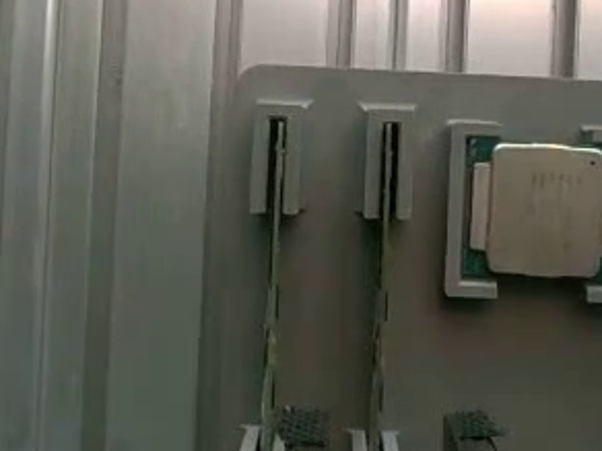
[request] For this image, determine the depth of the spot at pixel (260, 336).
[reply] 0.286 m.
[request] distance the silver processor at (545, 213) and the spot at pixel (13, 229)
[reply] 0.182 m.
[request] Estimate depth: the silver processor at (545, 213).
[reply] 0.263 m.
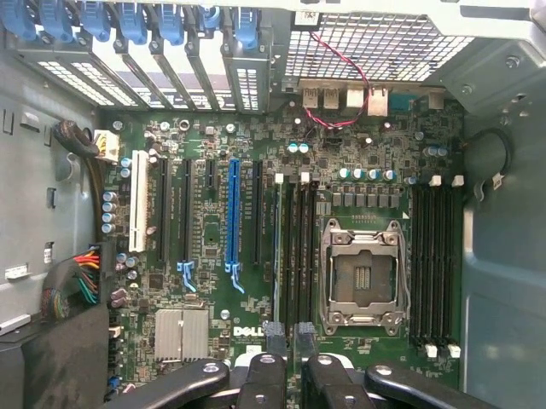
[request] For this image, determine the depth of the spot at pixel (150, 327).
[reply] 0.298 m.
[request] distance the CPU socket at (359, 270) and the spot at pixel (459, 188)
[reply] 0.115 m.
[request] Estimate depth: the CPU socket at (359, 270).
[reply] 0.301 m.
